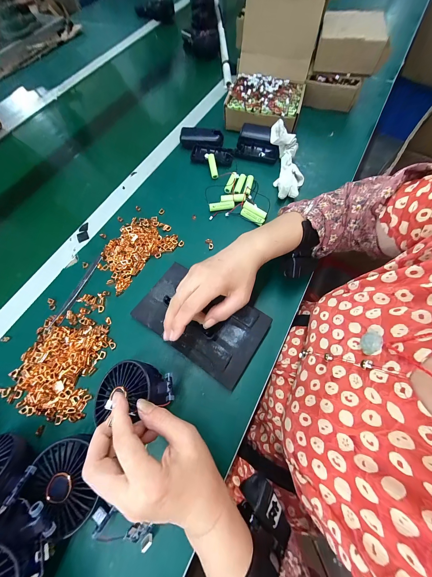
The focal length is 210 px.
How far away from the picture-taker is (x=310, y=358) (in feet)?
0.906

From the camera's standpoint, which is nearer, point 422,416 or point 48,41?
point 422,416

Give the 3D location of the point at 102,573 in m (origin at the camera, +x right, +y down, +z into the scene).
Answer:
(-0.128, 0.323, 0.240)

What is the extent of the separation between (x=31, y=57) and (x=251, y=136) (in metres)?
0.962

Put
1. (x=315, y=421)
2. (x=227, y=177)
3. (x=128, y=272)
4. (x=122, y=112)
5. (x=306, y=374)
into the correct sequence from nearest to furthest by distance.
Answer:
1. (x=315, y=421)
2. (x=306, y=374)
3. (x=128, y=272)
4. (x=227, y=177)
5. (x=122, y=112)

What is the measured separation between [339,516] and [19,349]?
17.98 inches

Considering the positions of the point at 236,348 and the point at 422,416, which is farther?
the point at 236,348

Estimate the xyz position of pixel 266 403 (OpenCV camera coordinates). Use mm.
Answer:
(85, 195, 359)

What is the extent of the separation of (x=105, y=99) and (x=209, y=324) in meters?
1.795

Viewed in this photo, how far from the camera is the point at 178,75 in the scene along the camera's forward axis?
108.5 centimetres

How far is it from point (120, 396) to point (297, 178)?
1.590 feet

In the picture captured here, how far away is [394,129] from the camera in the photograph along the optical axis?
1.174m

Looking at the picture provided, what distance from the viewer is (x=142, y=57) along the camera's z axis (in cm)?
105.1

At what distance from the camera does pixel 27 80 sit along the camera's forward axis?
79.0 centimetres

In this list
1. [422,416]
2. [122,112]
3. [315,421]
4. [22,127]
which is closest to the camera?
[422,416]

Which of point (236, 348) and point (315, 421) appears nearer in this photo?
point (315, 421)

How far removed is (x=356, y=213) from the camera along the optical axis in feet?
0.983

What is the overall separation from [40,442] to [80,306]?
18.9cm

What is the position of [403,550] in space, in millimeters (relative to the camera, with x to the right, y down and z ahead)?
(121, 169, 137)

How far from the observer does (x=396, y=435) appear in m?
0.166

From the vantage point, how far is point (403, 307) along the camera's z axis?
0.668 ft

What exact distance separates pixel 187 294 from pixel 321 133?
52.5cm

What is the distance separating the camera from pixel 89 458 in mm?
179
